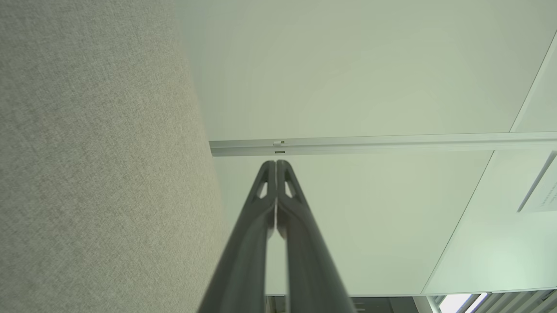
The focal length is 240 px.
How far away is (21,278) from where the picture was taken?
0.115 metres

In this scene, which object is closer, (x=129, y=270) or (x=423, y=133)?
(x=129, y=270)

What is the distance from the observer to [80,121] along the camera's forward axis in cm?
15.3

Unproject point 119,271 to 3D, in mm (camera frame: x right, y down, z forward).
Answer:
(-133, 97, 187)

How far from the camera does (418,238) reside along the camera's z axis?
98.9 centimetres

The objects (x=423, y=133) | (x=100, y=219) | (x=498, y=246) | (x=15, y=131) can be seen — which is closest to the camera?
(x=15, y=131)

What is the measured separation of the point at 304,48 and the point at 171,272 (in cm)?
58.6

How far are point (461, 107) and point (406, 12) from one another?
0.328 m

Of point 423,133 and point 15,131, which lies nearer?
point 15,131

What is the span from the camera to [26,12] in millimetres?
117

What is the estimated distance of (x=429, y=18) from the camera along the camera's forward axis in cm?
57.4

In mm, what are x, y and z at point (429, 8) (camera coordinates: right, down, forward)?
(365, -358, 562)

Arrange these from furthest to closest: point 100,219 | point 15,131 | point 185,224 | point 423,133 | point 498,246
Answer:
point 498,246 > point 423,133 > point 185,224 > point 100,219 > point 15,131

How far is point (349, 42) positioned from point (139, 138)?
58.0 centimetres

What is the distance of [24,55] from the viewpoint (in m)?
0.117

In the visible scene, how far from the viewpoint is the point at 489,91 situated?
661 millimetres

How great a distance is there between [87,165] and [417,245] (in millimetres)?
1185

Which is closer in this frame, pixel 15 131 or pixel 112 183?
pixel 15 131

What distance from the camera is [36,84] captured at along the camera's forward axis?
0.406ft

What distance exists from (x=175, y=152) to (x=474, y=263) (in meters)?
1.344

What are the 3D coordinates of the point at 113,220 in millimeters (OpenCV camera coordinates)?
(-133, 52, 181)

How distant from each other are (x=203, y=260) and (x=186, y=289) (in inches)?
2.41

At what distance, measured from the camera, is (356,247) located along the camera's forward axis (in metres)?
1.043
